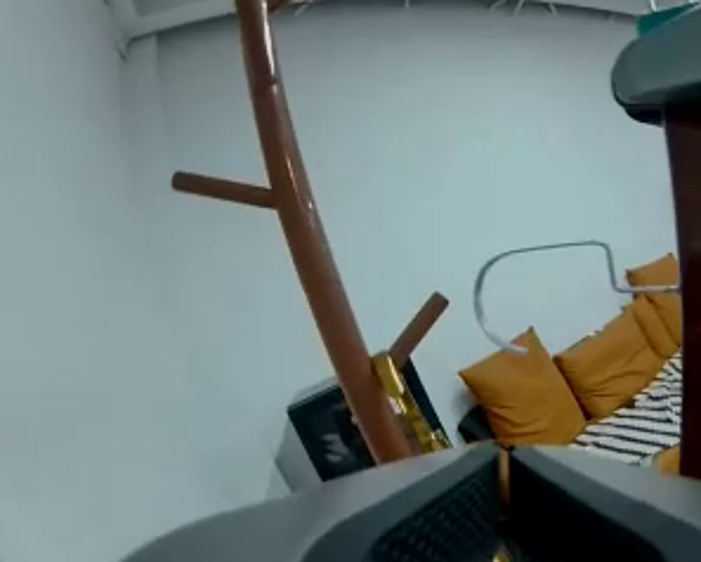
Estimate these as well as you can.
the surface at x=220, y=416 distance to camera - 1.42 m.
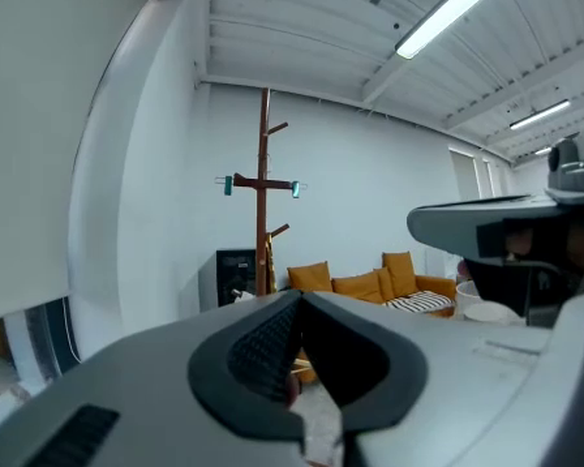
the surface at x=320, y=119 distance to camera - 2.06 m.
